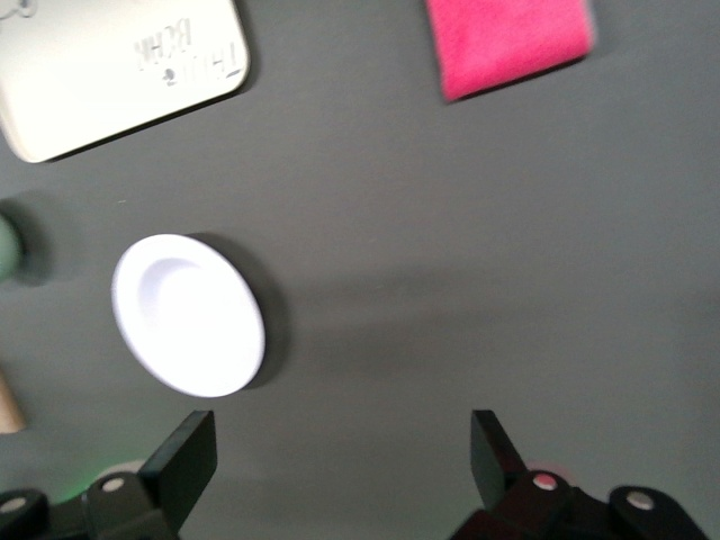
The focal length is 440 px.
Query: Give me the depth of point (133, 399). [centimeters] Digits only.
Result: 67.7
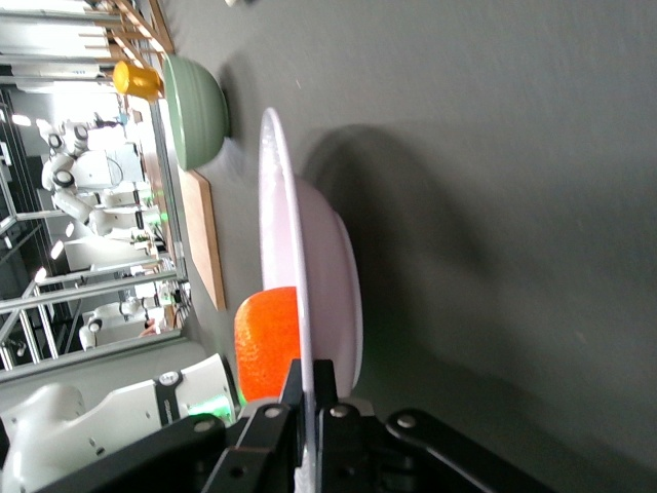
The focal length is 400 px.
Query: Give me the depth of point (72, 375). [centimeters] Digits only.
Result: 126.0
